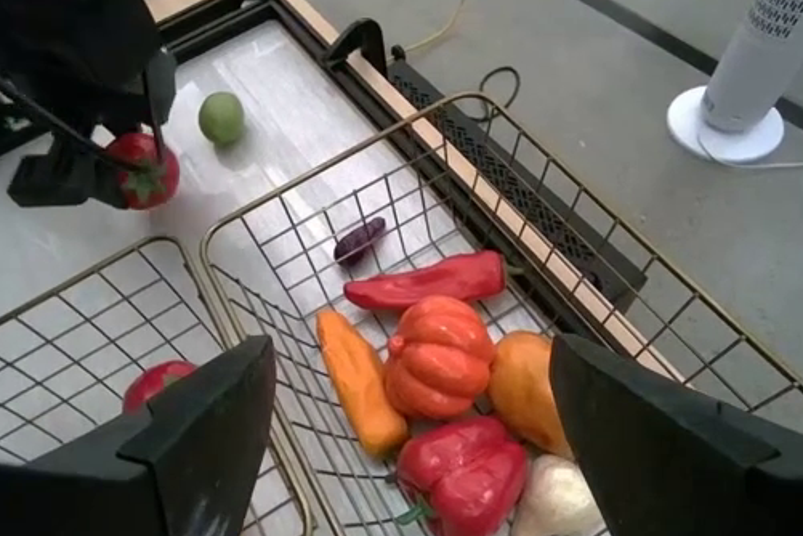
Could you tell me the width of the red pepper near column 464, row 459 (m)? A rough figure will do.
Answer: 0.07m, roughly.
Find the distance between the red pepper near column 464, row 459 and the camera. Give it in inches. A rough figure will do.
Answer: I'd estimate 12in.
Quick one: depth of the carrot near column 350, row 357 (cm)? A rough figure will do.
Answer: 38cm or so.
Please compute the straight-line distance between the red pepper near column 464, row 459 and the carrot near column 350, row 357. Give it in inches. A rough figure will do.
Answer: It comes to 4in.
